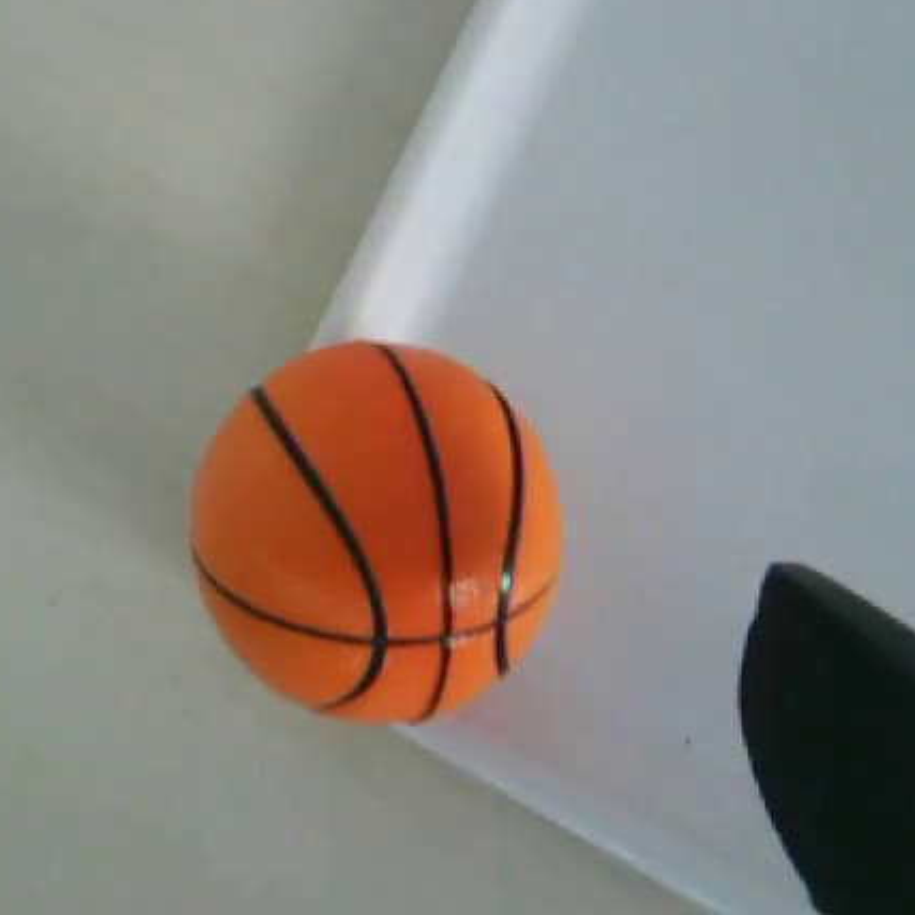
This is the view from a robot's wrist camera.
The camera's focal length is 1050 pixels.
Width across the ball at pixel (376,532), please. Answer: My estimate is 2.1 inches.
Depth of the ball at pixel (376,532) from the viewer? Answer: 5.6 inches.
